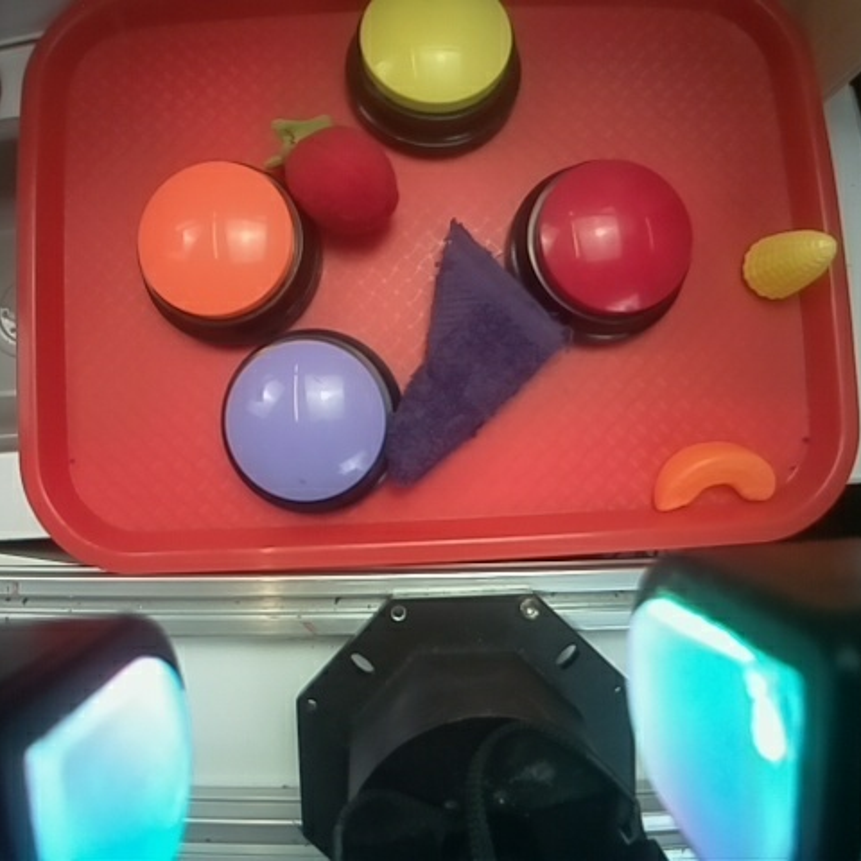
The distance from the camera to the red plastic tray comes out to 28.1cm.
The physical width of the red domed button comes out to 7.3cm.
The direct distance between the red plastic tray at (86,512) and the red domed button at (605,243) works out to 27.3cm.
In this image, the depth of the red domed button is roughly 26.0cm.
